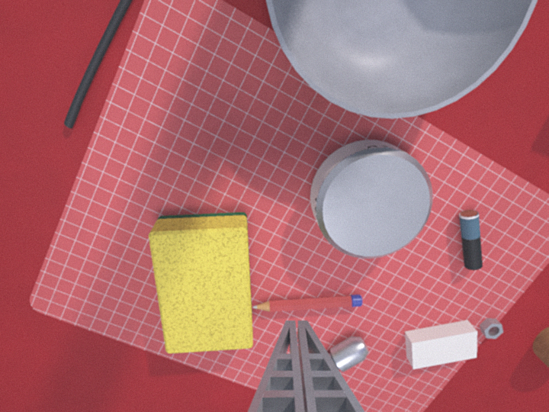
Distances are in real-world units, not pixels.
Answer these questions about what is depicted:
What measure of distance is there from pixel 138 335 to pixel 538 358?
383 millimetres

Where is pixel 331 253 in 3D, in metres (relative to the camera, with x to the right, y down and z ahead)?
(0.048, 0.040, 0.327)

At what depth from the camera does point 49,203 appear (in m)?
0.30

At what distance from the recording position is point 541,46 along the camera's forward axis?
0.917 ft

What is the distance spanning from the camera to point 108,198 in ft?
0.98

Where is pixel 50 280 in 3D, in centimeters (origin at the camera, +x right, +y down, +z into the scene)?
(-18.2, 6.1, 31.8)

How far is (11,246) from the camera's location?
30.6 cm

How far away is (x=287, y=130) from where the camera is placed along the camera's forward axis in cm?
28.8

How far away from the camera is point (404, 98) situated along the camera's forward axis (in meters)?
0.25

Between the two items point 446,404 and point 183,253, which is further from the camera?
point 446,404

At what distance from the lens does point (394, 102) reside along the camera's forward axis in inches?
9.84

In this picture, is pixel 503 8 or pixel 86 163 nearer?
pixel 503 8

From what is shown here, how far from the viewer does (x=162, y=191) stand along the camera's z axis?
0.30 metres

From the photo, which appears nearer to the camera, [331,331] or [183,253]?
[183,253]

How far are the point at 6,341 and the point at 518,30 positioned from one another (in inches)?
17.50

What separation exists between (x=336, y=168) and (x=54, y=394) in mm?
328

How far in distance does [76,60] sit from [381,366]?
36.2cm
